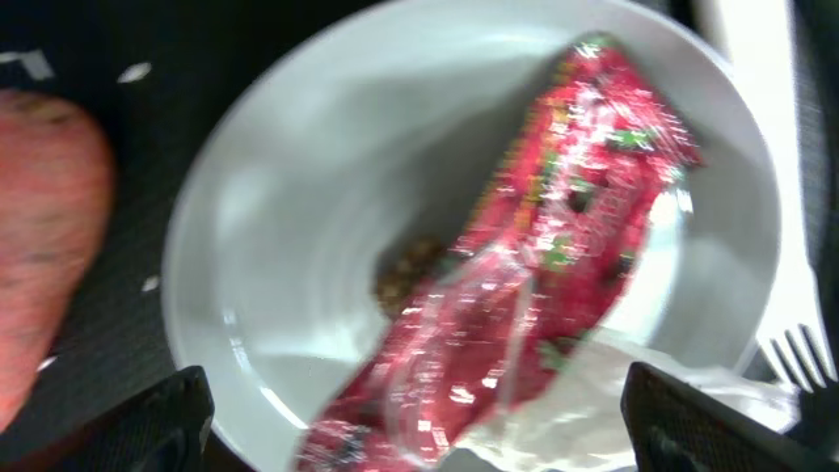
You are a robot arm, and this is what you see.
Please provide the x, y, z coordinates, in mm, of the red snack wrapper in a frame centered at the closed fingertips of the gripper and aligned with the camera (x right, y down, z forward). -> [31, -19, 24]
